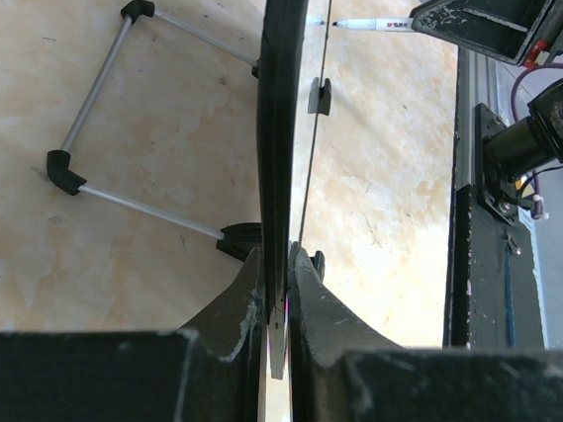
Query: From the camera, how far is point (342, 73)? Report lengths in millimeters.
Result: 432 millimeters
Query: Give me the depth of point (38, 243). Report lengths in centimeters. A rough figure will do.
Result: 20 centimeters
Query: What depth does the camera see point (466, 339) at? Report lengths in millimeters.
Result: 368 millimeters
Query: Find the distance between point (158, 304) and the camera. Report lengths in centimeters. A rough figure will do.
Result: 23 centimeters
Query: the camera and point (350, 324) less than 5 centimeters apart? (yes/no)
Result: No
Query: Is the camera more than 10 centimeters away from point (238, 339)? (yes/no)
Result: No
